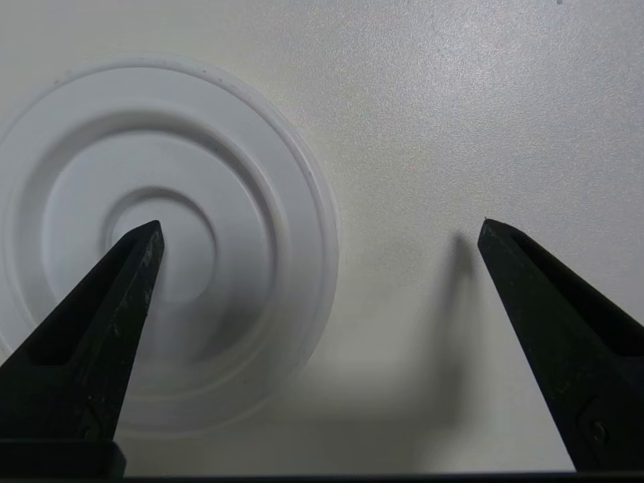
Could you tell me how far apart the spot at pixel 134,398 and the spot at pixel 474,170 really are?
122 millimeters
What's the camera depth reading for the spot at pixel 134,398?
118 millimeters
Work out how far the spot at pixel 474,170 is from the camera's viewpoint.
138 millimeters
